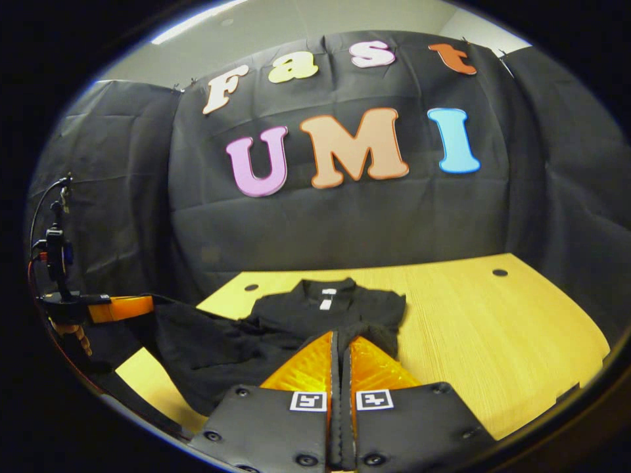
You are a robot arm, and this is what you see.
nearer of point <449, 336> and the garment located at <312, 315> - point <449, 336>
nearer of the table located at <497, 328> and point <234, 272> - the table located at <497, 328>
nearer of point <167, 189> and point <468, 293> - point <468, 293>
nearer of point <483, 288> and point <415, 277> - point <483, 288>
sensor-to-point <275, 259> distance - 87.3cm
